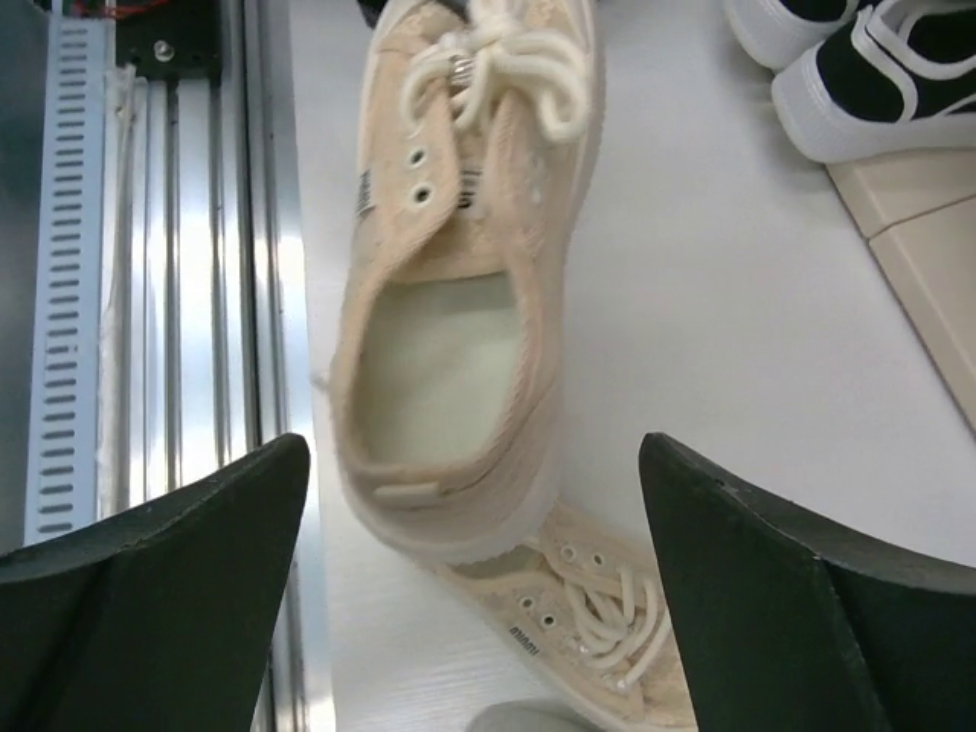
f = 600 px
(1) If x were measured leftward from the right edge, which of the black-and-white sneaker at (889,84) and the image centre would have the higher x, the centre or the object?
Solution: the centre
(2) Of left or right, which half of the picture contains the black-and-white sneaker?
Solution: right
